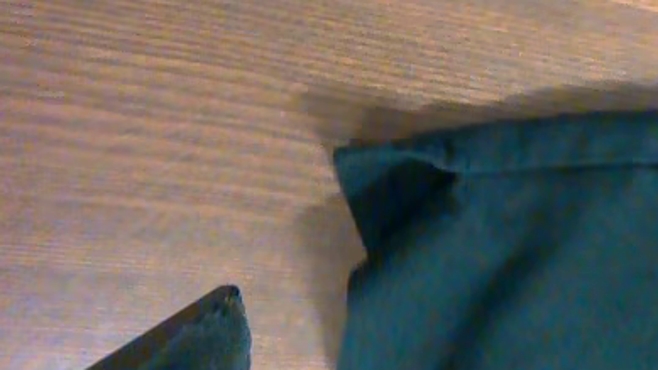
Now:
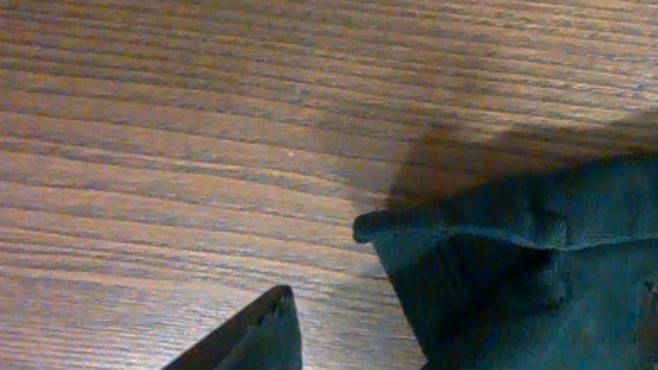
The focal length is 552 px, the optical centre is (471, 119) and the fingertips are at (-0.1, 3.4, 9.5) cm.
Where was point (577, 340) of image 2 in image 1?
[471, 235]
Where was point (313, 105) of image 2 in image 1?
[300, 81]
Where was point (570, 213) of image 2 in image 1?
[469, 150]
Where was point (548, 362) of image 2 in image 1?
[454, 250]
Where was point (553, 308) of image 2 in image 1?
[456, 216]
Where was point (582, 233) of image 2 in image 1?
[476, 163]
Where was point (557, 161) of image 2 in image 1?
[458, 122]
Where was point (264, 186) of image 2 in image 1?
[261, 135]
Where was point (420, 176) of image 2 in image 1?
[369, 130]
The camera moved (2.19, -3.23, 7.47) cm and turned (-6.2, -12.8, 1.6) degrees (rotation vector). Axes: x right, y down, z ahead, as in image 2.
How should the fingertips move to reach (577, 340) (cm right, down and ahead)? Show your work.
In image 1: (471, 235)
Lens distortion: small
With the camera's turn undone = (471, 235) rotated by (6.2, 12.8, -1.6) degrees = (598, 174)
Parallax in y = 174 − 340 = -166 px
Pixels from centre = 174 − 119 = 55 px
Depth = (focal length × move down − pixels from centre × move ahead) / parallax = (552 × (-3.23) − 55 × 7.47) / (-166) = (-1782.96 − 410.85) / (-166) = -2193.81 / (-166) = 13.2 cm
Right of the camera = (x − centre x) × depth / focal length = (577 − 471) × 13.2 / 552 = 2.5 cm
Down from the camera = (y − centre y) × depth / focal length = (340 − 119) × 13.2 / 552 = 5.3 cm
Offset = (right, down, depth) − fingertips = (2.5, 5.3, 13.2) − (-0.1, 3.4, 9.5) = (2.6, 1.9, 3.7) cm
Would closing now pinch that exact spot? no
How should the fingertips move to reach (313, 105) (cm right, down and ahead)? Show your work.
In image 1: (300, 81)
Lens distortion: small
With the camera's turn undone = (300, 81) rotated by (6.2, 12.8, -1.6) degrees = (425, 26)
Parallax in x = 425 − 313 = 112 px
Pixels from centre = 425 − 471 = -46 px
Depth = (focal length × move right − pixels from centre × move ahead) / parallax = (552 × 2.19 − (-46) × 7.47) / 112 = (1208.88 − (-343.62)) / 112 = 1552.5 / 112 = 13.9 cm
Right of the camera = (x − centre x) × depth / focal length = (313 − 471) × 13.9 / 552 = -4.0 cm
Down from the camera = (y − centre y) × depth / focal length = (105 − 119) × 13.9 / 552 = -0.4 cm
Offset = (right, down, depth) − fingertips = (-4.0, -0.4, 13.9) − (-0.1, 3.4, 9.5) = (-3.9, -3.8, 4.4) cm
Would closing now pinch that exact spot? no
